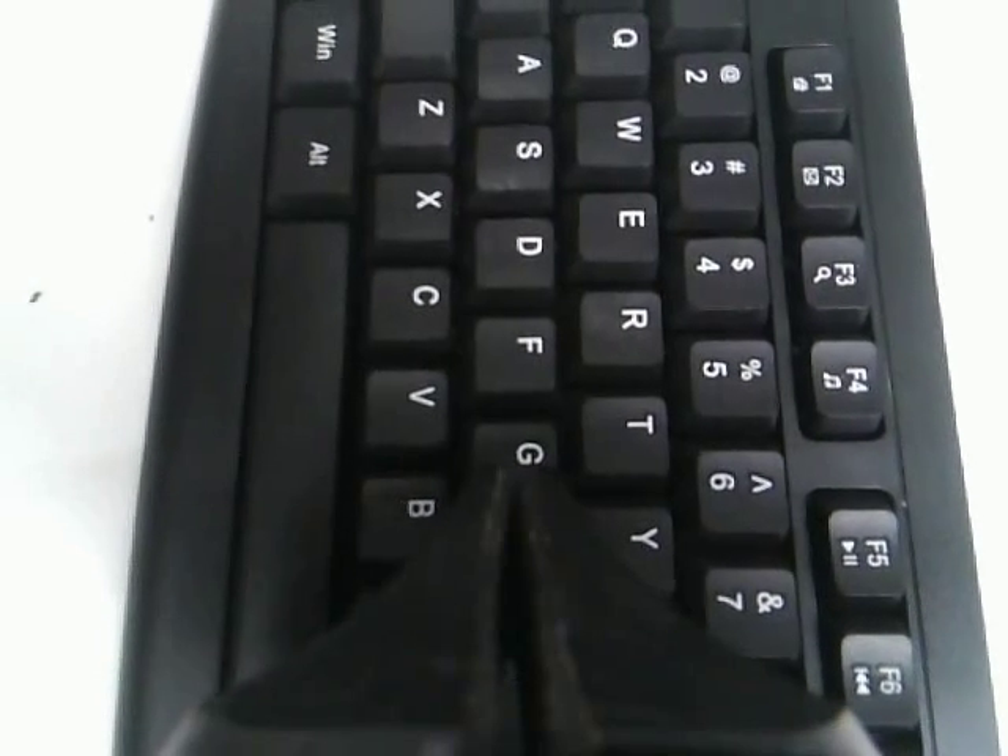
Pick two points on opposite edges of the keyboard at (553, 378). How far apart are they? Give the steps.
Physical size ≈ 14.4 cm
Endpoints: (158, 378), (947, 378)
Size in the image = 947 − 158 = 789 px
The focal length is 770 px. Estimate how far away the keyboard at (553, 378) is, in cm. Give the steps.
Distance from the camera = focal length × physical size / size in the image = 770 × 14.4 / 789 = 14.1 cm
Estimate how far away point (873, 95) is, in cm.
15.1
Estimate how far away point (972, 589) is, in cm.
12.9
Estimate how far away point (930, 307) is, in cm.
14.1
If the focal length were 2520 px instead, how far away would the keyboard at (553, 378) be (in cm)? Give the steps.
Distance from the camera = focal length × physical size / size in the image = 2520 × 14.4 / 789 = 46.0 cm
